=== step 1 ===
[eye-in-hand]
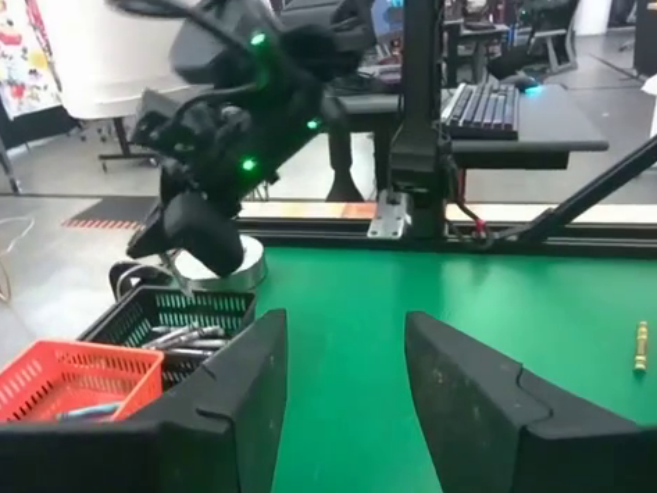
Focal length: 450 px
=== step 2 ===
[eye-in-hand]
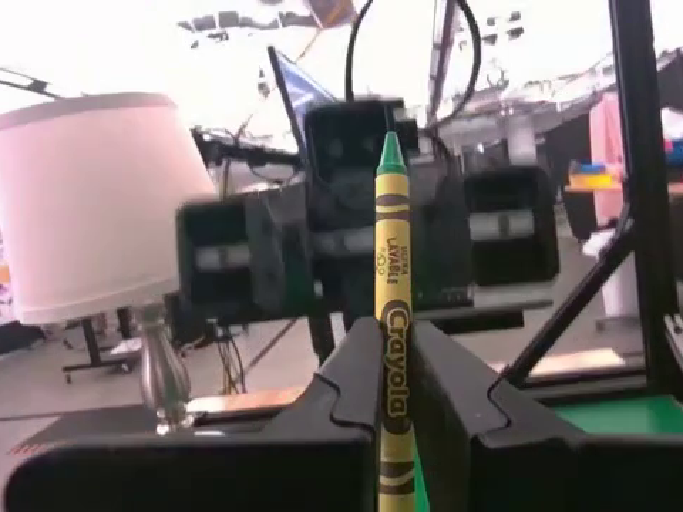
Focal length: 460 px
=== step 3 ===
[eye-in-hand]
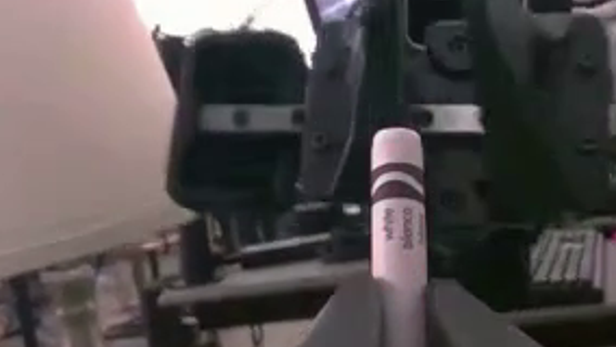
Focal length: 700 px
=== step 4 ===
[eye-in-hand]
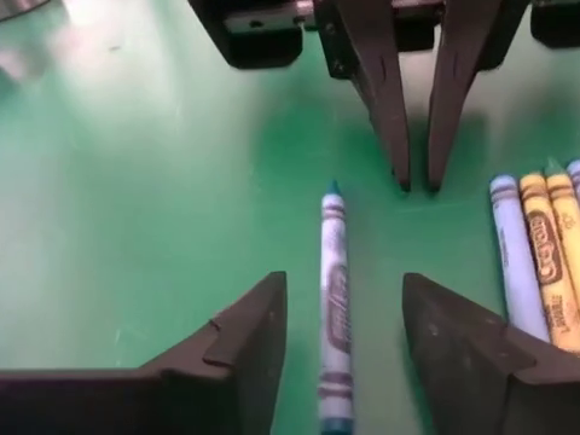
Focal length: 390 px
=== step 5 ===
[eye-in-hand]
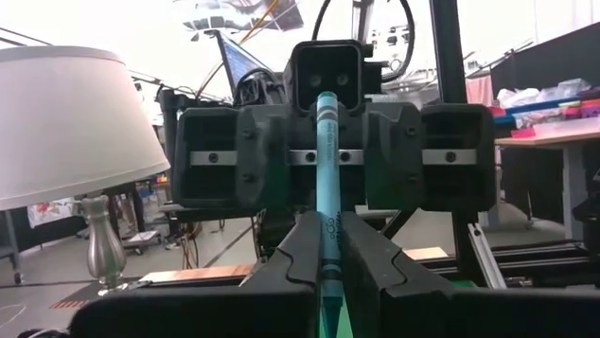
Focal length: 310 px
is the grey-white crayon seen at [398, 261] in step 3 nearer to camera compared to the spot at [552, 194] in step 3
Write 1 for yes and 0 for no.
1

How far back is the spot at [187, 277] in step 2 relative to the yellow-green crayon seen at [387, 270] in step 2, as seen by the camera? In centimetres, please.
13.0 cm

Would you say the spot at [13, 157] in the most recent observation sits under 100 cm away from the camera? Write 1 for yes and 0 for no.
1

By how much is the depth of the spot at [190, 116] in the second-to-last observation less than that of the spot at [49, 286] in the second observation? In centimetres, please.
24.4 cm

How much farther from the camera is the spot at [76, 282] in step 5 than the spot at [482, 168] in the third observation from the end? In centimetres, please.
295.3 cm

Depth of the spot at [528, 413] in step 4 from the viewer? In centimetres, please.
5.2 cm

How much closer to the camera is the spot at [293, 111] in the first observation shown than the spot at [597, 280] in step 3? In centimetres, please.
56.7 cm

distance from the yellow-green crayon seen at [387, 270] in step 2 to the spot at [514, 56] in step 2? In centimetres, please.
497.3 cm

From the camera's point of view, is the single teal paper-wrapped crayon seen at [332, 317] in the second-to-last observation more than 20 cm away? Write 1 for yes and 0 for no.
0

